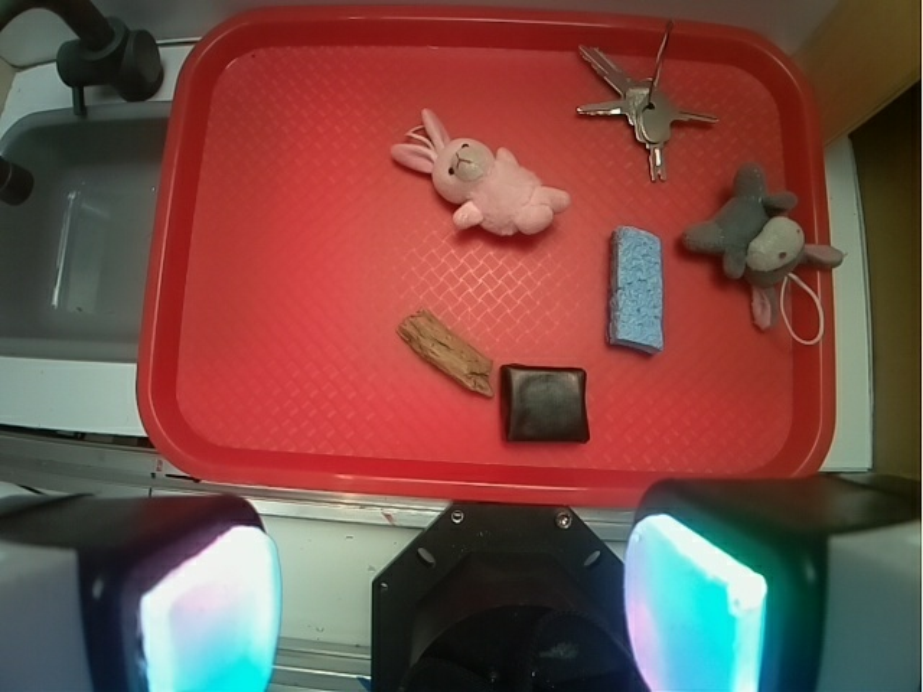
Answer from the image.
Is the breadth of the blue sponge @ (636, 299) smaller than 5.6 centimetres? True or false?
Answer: True.
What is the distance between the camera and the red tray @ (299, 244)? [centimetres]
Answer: 29.8 centimetres.
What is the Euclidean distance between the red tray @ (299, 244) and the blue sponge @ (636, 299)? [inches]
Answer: 8.1 inches.
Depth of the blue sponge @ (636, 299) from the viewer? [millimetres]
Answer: 265 millimetres.
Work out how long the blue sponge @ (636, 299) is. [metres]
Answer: 0.068 metres.
